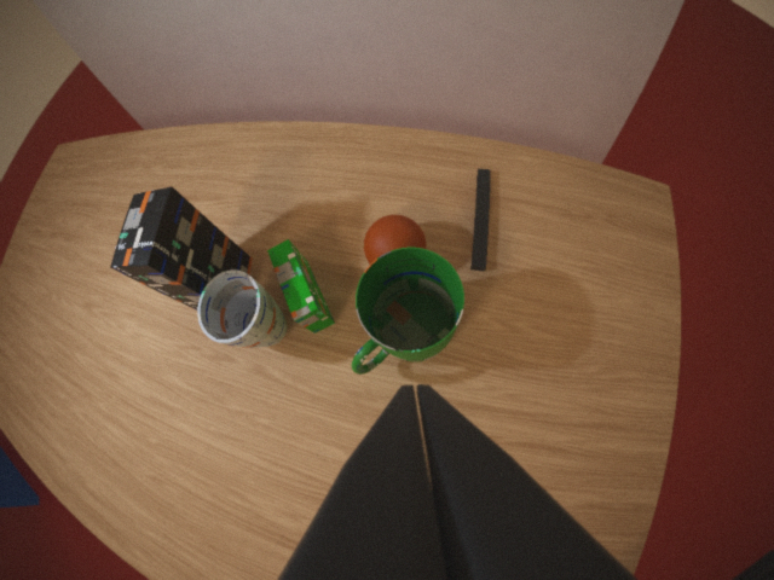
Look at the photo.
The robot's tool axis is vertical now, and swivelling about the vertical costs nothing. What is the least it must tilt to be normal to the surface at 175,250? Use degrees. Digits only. 90
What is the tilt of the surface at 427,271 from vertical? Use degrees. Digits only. 2
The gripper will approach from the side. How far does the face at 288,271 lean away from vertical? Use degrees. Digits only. 90
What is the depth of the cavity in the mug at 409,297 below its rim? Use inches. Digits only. 4.7
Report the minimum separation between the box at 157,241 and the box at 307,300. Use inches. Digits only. 2.4
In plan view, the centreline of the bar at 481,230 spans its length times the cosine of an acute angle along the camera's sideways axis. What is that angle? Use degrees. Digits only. 81
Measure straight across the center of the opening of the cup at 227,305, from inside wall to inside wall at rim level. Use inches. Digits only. 2.8
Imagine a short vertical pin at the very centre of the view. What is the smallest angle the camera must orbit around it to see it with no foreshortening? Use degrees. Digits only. 71
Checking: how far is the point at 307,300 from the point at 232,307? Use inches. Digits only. 4.2
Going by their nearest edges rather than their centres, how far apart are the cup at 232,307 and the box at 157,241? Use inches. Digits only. 0.3
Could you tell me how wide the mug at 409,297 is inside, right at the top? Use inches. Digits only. 3.7
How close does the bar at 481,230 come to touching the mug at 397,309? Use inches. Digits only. 2.2
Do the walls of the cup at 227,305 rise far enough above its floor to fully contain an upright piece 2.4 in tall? yes
